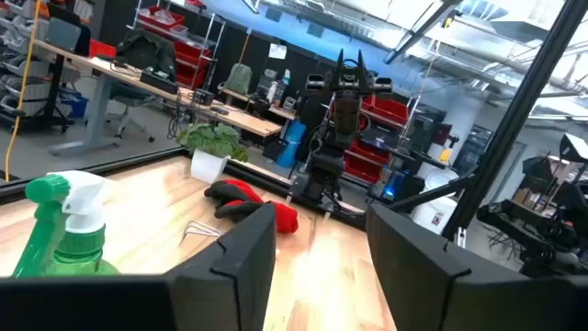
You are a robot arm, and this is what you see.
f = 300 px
In the approach direction, what's the distance between the fingertips and the green spray bottle? -> 6.9 cm.
Based on the wrist camera, what up or down move of the end effector aligns it with the green spray bottle? -> 5.4 cm down.
Test item: indicate whether the green spray bottle is located left or right of the gripper. -> Left.
